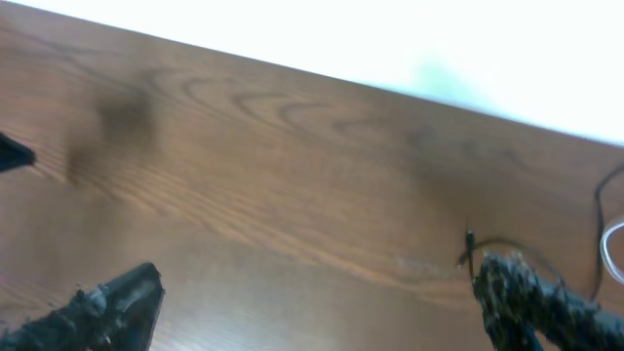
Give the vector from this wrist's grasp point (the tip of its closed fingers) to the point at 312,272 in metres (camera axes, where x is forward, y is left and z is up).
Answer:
(0.388, -0.005, -0.115)

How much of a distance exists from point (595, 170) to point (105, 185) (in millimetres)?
843

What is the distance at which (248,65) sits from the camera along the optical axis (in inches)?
25.01

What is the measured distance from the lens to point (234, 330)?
1.488 feet

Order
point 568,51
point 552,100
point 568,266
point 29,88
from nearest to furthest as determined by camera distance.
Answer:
point 568,51
point 568,266
point 552,100
point 29,88

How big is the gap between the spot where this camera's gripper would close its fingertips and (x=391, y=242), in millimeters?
429

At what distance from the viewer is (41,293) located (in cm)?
47.7

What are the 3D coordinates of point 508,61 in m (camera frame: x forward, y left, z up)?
(0.475, -0.302, 0.170)

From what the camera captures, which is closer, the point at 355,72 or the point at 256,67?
the point at 355,72

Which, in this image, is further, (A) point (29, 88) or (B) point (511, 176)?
(A) point (29, 88)

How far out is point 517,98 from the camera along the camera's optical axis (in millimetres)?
533

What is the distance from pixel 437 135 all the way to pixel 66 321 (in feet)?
1.928

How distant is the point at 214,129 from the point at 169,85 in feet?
0.473

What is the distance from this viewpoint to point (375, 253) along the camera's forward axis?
19.33 inches

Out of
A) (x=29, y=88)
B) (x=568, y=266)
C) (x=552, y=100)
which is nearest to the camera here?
(x=568, y=266)

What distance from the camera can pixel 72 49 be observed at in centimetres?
66.3

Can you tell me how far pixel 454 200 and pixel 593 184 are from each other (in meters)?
0.240

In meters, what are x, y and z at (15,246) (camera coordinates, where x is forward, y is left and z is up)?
(0.506, 0.474, -0.116)

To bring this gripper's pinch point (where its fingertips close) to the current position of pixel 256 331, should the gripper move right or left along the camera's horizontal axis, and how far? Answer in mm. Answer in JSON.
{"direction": "left", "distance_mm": 75}

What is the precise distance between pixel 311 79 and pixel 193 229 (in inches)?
13.88

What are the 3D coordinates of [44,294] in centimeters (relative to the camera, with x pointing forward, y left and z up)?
(47.7, 40.2, -18.4)

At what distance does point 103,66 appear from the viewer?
0.643 metres

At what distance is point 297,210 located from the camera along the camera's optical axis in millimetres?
520

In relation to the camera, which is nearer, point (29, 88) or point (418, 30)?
point (418, 30)

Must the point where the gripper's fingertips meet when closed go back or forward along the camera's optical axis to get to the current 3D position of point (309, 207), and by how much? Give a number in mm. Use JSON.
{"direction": "forward", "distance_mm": 427}

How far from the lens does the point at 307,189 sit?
1.751ft

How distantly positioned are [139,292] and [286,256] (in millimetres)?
419
